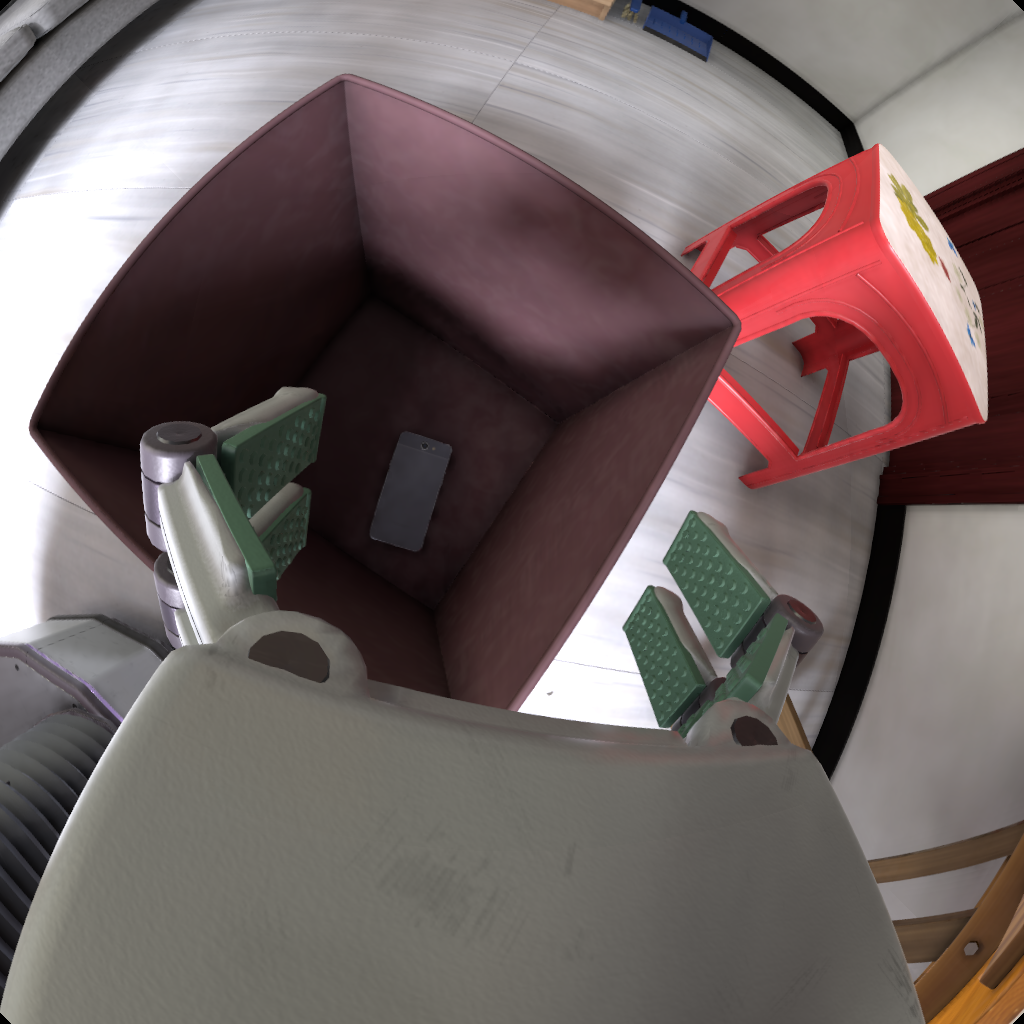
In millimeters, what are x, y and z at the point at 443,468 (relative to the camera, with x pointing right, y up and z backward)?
(-95, 61, -594)

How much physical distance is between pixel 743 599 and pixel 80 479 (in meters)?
0.328

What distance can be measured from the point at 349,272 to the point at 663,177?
71.7 cm

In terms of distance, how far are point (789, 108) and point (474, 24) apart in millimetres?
1182

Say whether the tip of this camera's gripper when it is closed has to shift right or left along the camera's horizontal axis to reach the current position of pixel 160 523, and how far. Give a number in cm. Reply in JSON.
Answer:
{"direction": "left", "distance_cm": 5.8}

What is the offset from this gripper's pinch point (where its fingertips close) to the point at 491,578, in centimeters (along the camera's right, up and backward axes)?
(-1.5, -6.2, -29.8)

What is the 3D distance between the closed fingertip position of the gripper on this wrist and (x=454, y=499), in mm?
482

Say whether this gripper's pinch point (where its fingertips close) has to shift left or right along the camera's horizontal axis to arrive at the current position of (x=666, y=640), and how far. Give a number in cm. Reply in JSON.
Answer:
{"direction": "right", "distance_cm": 5.2}

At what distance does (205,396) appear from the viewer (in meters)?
0.352

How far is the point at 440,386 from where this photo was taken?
0.599m

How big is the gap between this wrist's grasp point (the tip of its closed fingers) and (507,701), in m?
0.140

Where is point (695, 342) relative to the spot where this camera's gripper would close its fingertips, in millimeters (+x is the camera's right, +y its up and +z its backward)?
(150, 138, -172)

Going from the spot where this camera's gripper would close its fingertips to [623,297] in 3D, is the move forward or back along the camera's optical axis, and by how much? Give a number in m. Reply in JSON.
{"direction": "forward", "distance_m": 0.176}

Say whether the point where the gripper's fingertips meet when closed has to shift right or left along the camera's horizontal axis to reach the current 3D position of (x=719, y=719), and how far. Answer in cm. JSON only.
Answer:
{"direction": "right", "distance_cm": 3.3}

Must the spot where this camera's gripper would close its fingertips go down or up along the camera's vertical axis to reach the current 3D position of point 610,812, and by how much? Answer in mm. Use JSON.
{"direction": "down", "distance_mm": 21}

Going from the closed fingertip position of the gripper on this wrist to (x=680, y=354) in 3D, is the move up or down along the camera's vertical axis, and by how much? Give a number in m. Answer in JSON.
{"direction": "up", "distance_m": 0.136}

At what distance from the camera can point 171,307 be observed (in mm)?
229

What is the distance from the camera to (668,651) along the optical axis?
11.8 cm

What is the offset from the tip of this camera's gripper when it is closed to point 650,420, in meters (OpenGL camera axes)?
(0.107, 0.071, -0.171)

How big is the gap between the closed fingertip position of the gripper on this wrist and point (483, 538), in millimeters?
477
